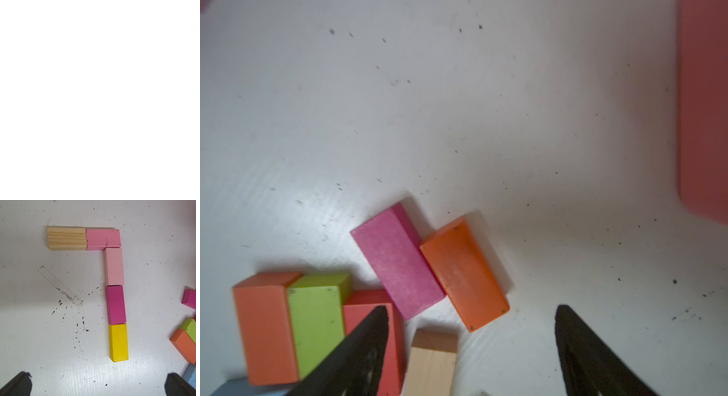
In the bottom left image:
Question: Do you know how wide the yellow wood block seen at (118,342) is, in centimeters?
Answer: 3.0

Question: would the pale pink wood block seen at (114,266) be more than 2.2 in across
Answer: no

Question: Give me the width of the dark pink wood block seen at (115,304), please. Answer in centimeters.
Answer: 3.1

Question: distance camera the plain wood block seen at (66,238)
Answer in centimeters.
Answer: 22.4

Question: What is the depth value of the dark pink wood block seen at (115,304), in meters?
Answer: 0.238

